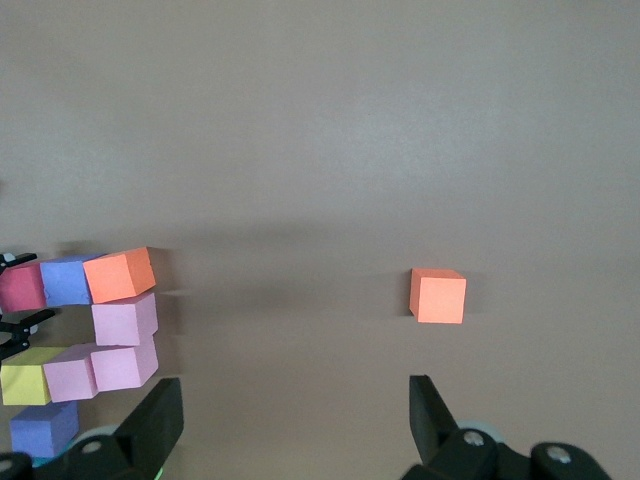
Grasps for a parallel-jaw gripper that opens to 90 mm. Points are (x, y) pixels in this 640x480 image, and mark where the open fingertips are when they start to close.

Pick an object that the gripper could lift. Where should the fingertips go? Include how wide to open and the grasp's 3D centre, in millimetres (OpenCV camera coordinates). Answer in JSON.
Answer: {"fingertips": [[403, 295], [467, 289]], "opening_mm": 88, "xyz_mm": [158, 71, 539]}

